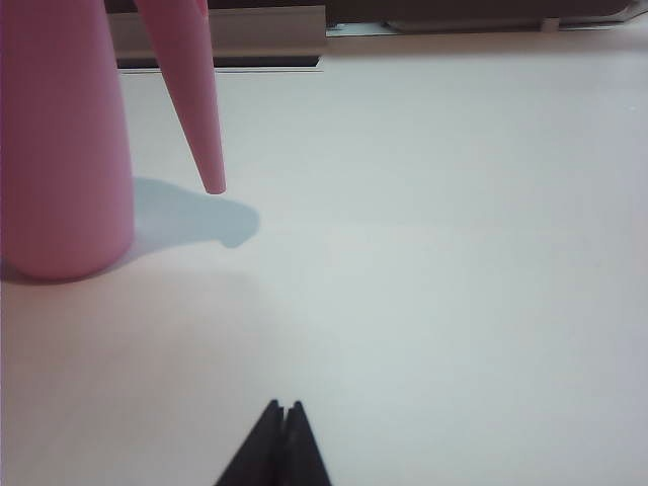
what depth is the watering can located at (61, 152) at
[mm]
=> It's about 260 mm away.
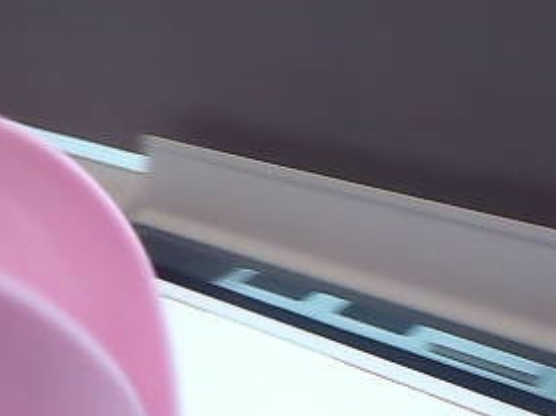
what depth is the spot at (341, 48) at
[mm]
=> It's about 589 mm away.
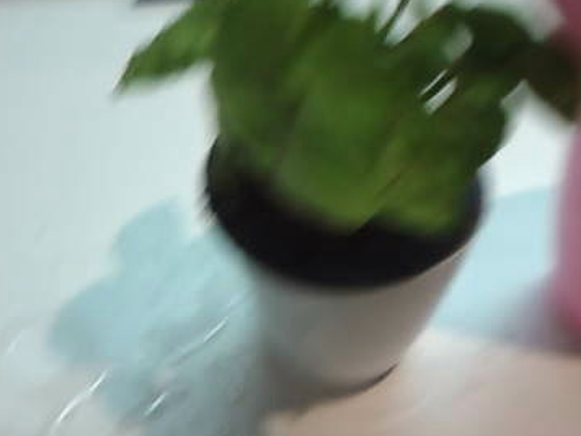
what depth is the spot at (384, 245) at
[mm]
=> It's about 334 mm away.
